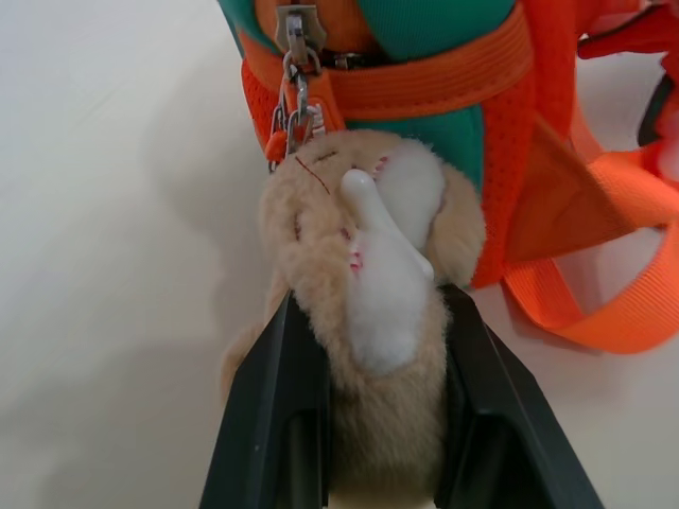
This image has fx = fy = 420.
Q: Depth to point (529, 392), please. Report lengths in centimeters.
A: About 6.1cm.
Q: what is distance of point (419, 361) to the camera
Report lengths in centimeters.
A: About 6.2cm.
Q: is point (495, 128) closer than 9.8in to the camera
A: Yep.
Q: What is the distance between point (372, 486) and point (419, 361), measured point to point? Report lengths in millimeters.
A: About 21mm.
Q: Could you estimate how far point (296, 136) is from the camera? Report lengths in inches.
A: About 3.8in.
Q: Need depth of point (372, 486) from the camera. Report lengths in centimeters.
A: About 6.3cm.
